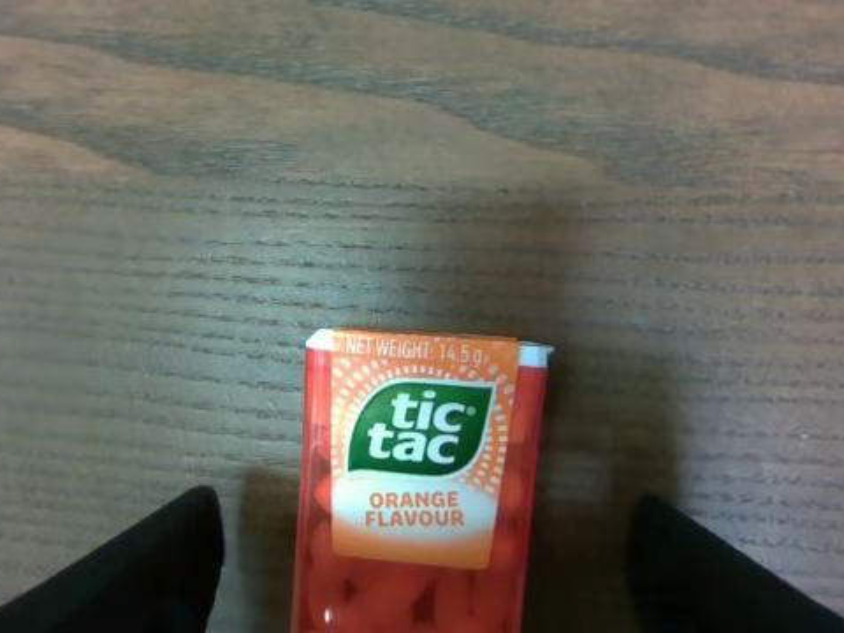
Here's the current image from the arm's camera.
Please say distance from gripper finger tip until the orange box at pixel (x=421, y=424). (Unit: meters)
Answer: Estimated at 0.024 meters.
